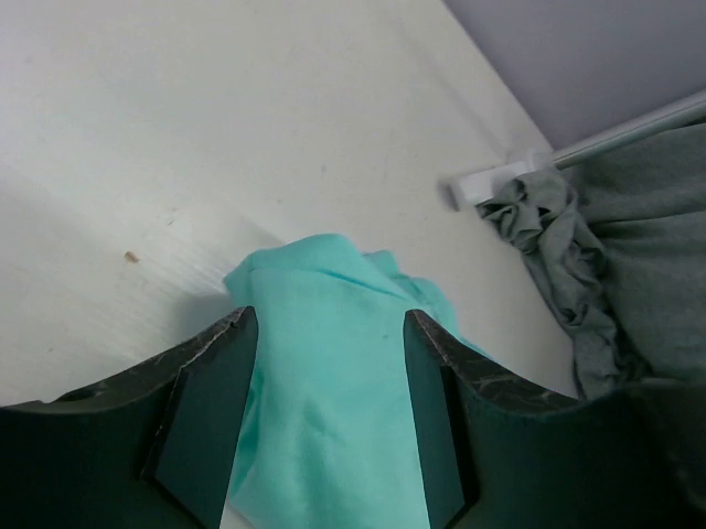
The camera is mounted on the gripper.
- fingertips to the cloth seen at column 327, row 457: 6.6 cm
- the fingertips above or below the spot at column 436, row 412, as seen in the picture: above
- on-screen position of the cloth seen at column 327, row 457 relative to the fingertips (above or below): below
